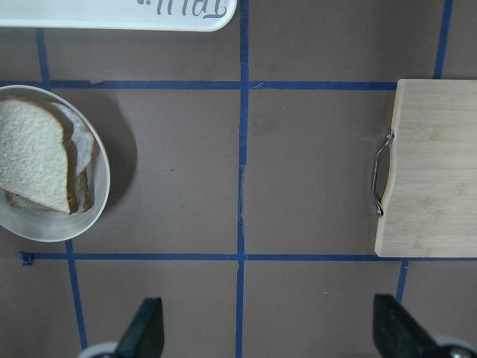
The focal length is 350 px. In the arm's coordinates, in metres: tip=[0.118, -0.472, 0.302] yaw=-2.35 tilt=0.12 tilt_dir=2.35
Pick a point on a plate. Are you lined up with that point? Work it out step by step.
Plate: pixel (101, 194)
Where the gripper would land: (249, 169)
Error right in the picture ≈ -0.195 m
Error up in the picture ≈ -0.026 m
Picture right, in the arm's axes = (cos(yaw), sin(yaw)) = (cos(-2.35), sin(-2.35)) = (-0.703, -0.711)
Picture up, in the arm's axes = (-sin(yaw), cos(yaw)) = (0.711, -0.703)
Move = error right × picture right + error up × picture up = -0.195 × (-0.703, -0.711) + (-0.026) × (0.711, -0.703) = (0.119, 0.157) m
New position = tip + move = (0.118, -0.472) + (0.119, 0.157) = (0.237, -0.315) m
Length of the move = √(0.119² + 0.157²) = 0.197 m
Lined up (within 0.02 m)? 0.197 ≥ 0.02, so no
